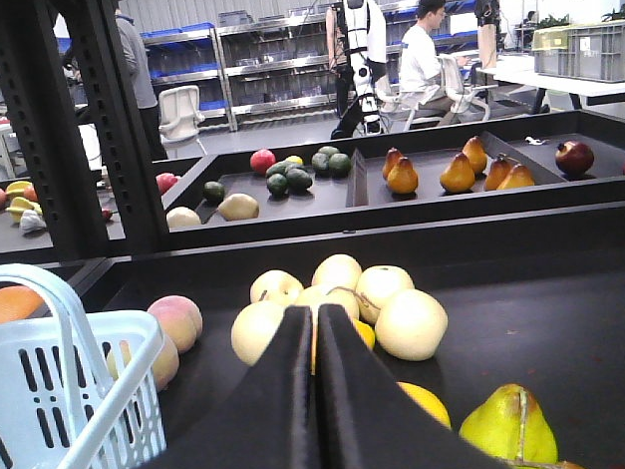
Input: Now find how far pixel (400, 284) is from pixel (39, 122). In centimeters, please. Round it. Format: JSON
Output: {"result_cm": 63}
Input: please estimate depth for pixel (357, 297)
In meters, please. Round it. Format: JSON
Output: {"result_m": 0.65}
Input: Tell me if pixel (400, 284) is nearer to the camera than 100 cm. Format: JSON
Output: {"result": true}
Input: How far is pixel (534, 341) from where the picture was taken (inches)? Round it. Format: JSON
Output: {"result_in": 23}
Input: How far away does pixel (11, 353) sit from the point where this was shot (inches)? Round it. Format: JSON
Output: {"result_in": 19}
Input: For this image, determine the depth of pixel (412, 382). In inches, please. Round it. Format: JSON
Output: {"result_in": 22}
